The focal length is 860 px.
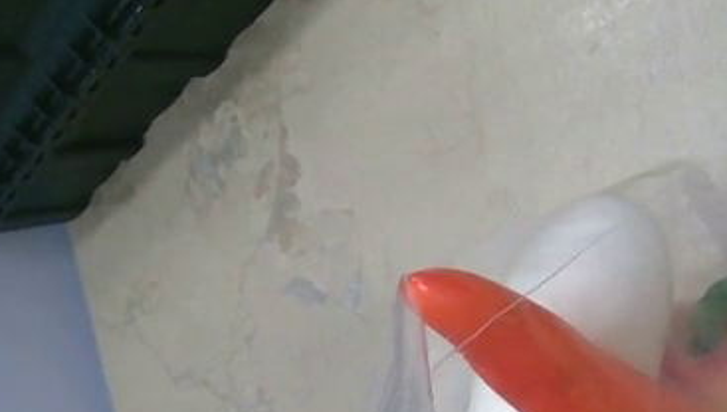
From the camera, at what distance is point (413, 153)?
44.4 centimetres

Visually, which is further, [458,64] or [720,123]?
[458,64]

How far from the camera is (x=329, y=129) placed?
487 millimetres

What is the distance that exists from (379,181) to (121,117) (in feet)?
0.687

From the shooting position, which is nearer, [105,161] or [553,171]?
[553,171]

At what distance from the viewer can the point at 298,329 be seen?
0.523m

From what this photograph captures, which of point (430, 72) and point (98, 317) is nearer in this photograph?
point (430, 72)

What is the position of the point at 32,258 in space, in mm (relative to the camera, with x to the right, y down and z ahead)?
(-276, 45, 723)

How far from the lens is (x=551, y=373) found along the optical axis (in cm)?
19.3

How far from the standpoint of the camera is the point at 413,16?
43.7 cm

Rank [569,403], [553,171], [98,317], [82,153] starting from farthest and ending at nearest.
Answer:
[98,317]
[82,153]
[553,171]
[569,403]

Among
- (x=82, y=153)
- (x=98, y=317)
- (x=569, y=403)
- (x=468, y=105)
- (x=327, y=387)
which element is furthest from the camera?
(x=98, y=317)

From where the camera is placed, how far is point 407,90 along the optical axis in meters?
0.443

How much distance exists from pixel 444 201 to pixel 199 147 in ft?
0.708

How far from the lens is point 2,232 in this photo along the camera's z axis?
713 millimetres

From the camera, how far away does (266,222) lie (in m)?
0.535

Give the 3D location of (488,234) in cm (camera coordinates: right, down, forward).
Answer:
(6.0, 1.4, 41.1)

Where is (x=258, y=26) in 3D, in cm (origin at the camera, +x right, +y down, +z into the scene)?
(-6.1, -10.3, 52.5)

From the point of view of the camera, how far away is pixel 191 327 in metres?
0.609

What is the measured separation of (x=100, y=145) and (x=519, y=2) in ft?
1.087

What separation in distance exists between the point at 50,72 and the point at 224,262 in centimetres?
17.0

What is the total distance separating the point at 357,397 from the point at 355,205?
0.364 ft

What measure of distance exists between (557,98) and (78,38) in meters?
0.234
